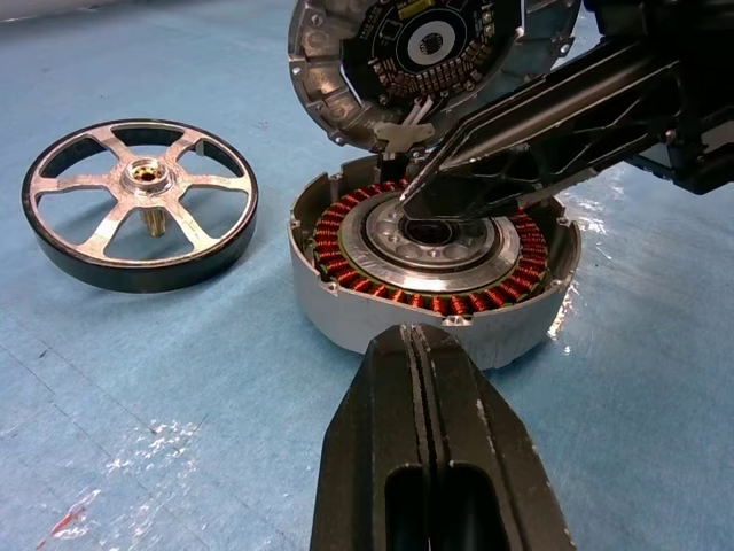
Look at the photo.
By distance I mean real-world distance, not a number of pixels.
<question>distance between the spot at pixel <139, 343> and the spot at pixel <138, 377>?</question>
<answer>Roughly 1.3cm.</answer>
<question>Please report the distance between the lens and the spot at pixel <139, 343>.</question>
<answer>Roughly 14.6cm.</answer>
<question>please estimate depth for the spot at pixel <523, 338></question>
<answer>Roughly 12.9cm.</answer>
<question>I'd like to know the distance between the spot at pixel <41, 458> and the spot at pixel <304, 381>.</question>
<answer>Roughly 7.2cm.</answer>
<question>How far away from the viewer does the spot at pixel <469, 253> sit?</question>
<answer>Roughly 14.4cm.</answer>
